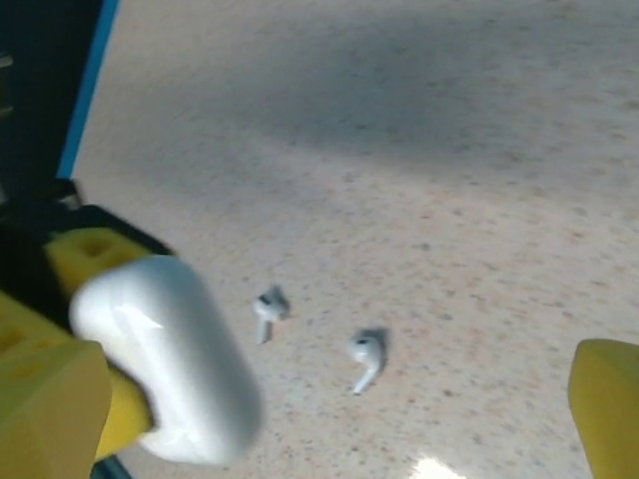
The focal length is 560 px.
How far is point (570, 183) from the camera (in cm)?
25.3
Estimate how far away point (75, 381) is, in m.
0.083
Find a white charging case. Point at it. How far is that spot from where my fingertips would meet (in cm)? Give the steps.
Where the fingertips would meet: pixel (337, 367), depth ≈ 9.3 cm
White charging case: pixel (149, 311), depth ≈ 13.4 cm
Forward = object depth - fingertip depth = 13.4 - 9.3 = 4.1 cm
Right of the fingertips ≈ -4.5 cm
Down from the fingertips ≈ 0.2 cm
Straight-line distance = √(forward² + right² + down²) = √(4.1² + (-4.5)² + 0.2²) = 6.1 cm
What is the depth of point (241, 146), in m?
0.440
